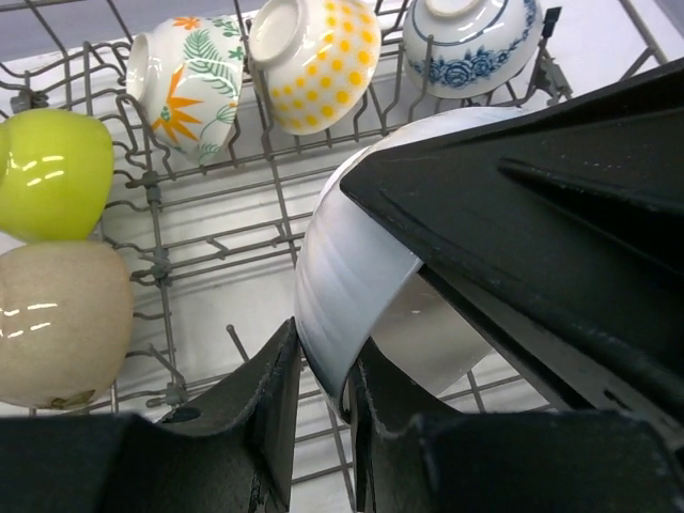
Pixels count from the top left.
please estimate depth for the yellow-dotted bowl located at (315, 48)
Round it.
Somewhere near 29 centimeters.

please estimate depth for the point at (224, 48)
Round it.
Somewhere near 29 centimeters.

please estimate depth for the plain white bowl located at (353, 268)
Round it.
Somewhere near 10 centimeters.

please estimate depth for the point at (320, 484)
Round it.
Somewhere near 31 centimeters.

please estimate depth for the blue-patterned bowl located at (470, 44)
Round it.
Somewhere near 31 centimeters.

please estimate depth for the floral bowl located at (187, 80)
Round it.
Somewhere near 29 centimeters.

